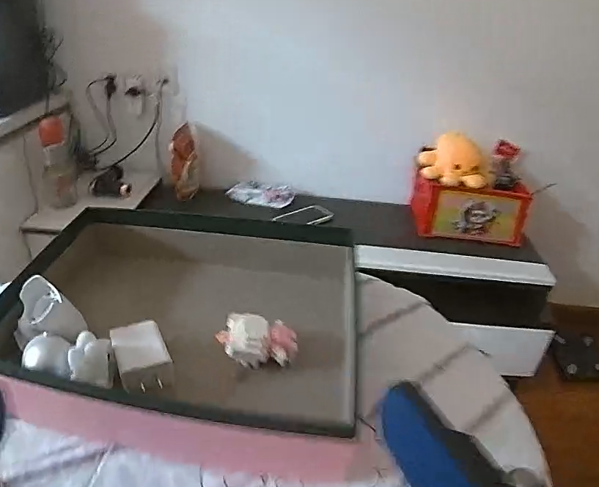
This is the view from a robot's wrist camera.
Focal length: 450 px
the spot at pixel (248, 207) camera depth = 1.29 m
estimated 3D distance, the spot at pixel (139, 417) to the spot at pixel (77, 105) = 1.32 m
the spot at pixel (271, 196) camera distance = 1.34 m
